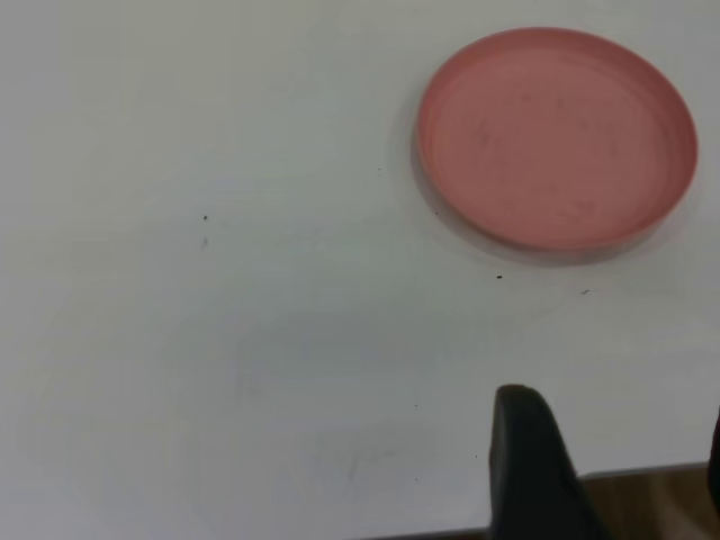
Seen from the camera, the point at column 228, row 284 lies at a depth of 475 millimetres.
Relative to the camera, the point at column 81, row 208 sits at a depth of 505 millimetres.
The vector from the point at column 81, row 208 to the point at column 333, row 394 has a length of 233 millimetres.
The distance from the camera to the point at column 333, row 394 is 438 millimetres.
